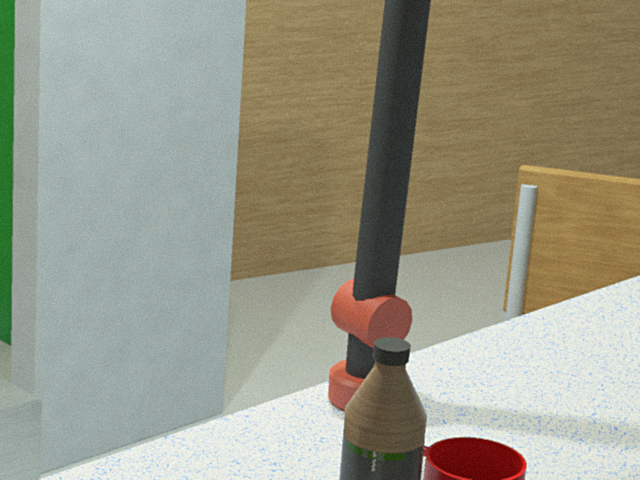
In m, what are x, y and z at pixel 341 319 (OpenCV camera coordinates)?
(0.022, 0.082, 1.628)

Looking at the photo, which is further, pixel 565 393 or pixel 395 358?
pixel 565 393

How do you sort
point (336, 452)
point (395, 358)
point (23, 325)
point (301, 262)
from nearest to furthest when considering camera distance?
point (395, 358), point (336, 452), point (23, 325), point (301, 262)

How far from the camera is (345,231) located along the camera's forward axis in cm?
469.6

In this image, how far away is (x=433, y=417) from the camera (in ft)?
5.374

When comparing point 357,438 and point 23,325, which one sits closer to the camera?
point 357,438

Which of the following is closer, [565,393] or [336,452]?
[336,452]

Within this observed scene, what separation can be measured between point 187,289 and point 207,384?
0.259 meters

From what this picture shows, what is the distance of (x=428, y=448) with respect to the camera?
1.389 m

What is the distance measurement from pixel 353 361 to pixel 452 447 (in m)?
0.241

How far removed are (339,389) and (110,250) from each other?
1720mm

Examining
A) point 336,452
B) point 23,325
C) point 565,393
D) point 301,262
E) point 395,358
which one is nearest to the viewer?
point 395,358

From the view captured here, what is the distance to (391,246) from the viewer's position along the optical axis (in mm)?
1590

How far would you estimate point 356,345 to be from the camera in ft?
5.331

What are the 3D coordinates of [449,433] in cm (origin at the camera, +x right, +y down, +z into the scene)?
(13.2, 19.7, 160.4)

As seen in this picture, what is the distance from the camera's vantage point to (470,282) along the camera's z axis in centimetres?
465.6

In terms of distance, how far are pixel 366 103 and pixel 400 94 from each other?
10.050 ft

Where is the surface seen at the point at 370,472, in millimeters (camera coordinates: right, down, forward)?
(41, 190, 1285)

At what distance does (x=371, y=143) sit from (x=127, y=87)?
1699 mm

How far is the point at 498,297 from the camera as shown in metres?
4.551

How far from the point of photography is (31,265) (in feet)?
10.392

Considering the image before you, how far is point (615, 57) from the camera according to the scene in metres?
5.085

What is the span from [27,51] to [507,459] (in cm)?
188.2
